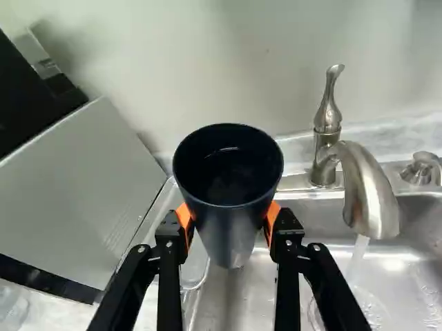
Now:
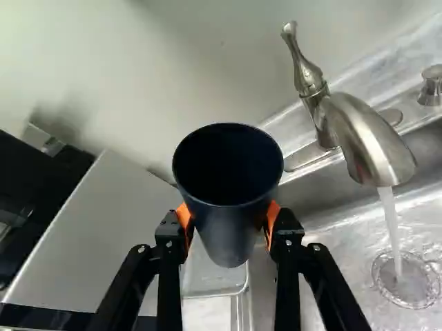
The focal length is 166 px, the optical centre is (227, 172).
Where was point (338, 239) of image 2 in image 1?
hidden
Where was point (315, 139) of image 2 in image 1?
[304, 172]
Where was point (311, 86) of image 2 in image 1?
[328, 126]
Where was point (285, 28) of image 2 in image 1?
[332, 68]
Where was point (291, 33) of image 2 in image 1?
[334, 74]
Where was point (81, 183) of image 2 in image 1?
[65, 120]
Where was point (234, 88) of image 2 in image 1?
[257, 96]
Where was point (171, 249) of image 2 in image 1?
on the gripper
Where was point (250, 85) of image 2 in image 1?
[272, 99]
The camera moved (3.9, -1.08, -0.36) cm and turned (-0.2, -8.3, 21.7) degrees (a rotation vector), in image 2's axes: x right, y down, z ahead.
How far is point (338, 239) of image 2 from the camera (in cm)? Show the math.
Match in image 1: hidden, so can't triangulate
Depth by eye ≈ 45.3 cm
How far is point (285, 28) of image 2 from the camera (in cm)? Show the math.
Match in image 1: (332, 68)
Lens distortion: small
With the camera's turn undone = (332, 68) rotated by (0.2, 8.3, -21.7) degrees = (316, 19)
Disparity in x = 316 - 285 = 31 px
Pixels from centre = 316 - 227 = 89 px
Depth = (focal length · move right - pixels from centre · move ahead) / disparity = (166 · 3.9 - 89 · (-0.36)) / 31 = (647.4 - (-32.04)) / 31 = 679.44 / 31 = 21.9 cm
